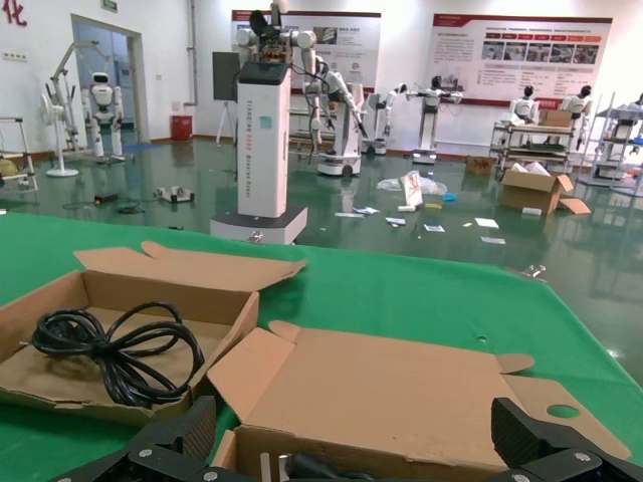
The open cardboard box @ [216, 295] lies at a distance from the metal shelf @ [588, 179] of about 6740 mm.
